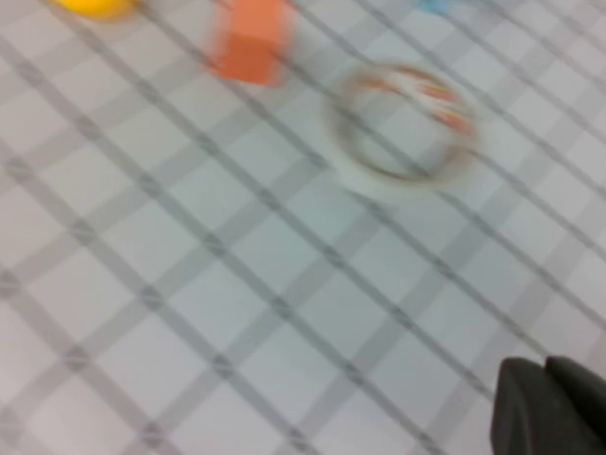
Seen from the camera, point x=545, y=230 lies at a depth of 35.1 cm.
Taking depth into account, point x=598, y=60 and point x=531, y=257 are 18.6 cm apart.
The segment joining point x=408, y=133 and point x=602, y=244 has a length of 13.3 cm.
